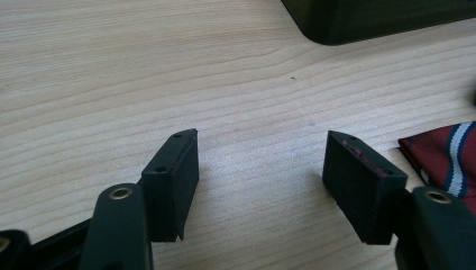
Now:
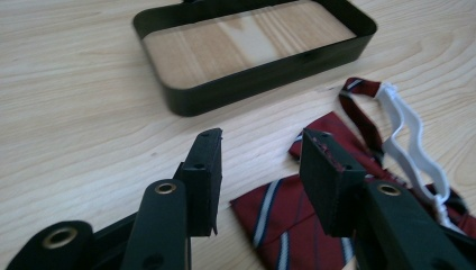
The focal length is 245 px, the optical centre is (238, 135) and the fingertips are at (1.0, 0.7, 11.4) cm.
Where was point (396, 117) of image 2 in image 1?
out of view
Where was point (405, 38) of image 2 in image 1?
out of view
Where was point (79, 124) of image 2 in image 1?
[206, 39]
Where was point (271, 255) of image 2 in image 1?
out of view
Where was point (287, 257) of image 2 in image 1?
out of view
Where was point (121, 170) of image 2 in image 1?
[257, 90]
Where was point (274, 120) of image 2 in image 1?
[440, 60]
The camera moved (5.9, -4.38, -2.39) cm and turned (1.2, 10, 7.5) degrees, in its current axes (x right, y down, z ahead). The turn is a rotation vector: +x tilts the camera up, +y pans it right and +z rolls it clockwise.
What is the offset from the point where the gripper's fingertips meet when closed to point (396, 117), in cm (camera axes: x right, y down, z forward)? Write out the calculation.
Same point in image 1: out of view, so can't triangulate
Estimated depth ≈ 18.5 cm
Right of the camera ≈ 12.1 cm
Down from the camera ≈ -1.4 cm
Offset = (right, down, depth) - fingertips = (12.1, -1.4, 18.5) - (1.0, 0.7, 11.4) = (11.1, -2.1, 7.1) cm
Would closing now pinch that exact spot? no
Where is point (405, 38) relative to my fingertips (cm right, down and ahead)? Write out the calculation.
Same point in image 1: out of view, so can't triangulate
Estimated depth ≈ 26.1 cm
Right of the camera ≈ 18.1 cm
Down from the camera ≈ -10.4 cm
Offset = (right, down, depth) - fingertips = (18.1, -10.4, 26.1) - (1.0, 0.7, 11.4) = (17.1, -11.1, 14.7) cm
Would closing now pinch that exact spot? no
